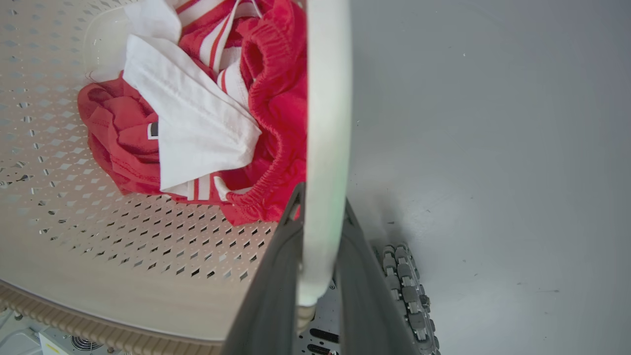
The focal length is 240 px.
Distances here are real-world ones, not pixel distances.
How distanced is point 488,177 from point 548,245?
0.107 metres

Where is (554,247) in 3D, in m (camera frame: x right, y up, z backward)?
(0.264, -0.081, -0.255)

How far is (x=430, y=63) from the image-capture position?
0.751 ft

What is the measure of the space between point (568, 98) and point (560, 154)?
0.052m

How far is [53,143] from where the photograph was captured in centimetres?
21.3

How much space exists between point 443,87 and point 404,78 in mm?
38

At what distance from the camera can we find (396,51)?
23.2 cm

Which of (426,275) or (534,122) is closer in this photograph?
(534,122)

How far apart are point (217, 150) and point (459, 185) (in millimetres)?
243

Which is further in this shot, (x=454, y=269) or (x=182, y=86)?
(x=454, y=269)

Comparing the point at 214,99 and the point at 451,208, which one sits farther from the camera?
the point at 451,208

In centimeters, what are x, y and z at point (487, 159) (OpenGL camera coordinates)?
(17.7, 1.4, -24.3)

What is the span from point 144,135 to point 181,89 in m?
0.066

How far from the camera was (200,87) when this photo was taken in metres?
0.180

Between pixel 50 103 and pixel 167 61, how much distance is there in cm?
13.8

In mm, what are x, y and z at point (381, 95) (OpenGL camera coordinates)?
(69, 80, -248)

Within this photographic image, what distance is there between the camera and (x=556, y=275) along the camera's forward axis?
0.865 ft

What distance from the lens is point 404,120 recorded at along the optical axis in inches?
9.84

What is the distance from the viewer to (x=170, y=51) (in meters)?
0.184

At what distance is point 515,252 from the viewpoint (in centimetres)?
26.6

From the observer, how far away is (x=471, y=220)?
0.876ft
